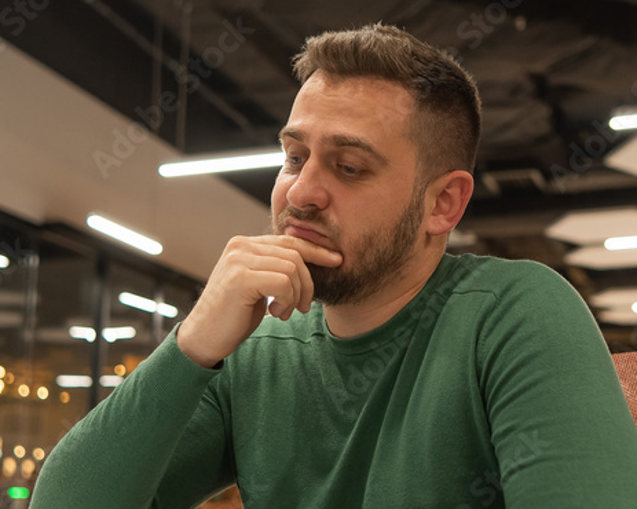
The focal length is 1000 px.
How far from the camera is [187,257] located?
1050 centimetres

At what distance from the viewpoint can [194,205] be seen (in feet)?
31.5

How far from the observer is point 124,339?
32.1ft

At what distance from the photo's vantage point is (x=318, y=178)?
4.26 ft

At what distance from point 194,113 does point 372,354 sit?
25.2ft

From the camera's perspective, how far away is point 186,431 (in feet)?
4.37

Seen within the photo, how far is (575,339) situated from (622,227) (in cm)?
931

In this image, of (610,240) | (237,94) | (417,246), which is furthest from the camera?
(610,240)

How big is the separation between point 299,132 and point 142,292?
9198 mm

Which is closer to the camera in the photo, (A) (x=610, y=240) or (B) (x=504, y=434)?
(B) (x=504, y=434)

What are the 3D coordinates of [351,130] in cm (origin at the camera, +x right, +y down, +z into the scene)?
(4, -16, 130)

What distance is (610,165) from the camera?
8735mm

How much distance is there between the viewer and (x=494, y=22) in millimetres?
5756

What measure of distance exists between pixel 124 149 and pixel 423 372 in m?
7.41

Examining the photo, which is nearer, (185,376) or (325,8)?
(185,376)

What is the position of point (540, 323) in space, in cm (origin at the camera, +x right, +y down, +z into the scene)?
(24, 7, 107)

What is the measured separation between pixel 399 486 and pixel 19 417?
7395 millimetres

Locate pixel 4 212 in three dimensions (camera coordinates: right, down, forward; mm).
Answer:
(-2449, -331, 7724)

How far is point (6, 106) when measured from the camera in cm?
705

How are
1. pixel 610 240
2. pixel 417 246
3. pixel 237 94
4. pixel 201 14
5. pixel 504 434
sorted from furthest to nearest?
pixel 610 240 > pixel 237 94 > pixel 201 14 > pixel 417 246 > pixel 504 434

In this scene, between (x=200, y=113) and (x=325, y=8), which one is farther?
(x=200, y=113)

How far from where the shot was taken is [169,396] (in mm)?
1149

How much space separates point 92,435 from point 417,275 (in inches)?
18.3
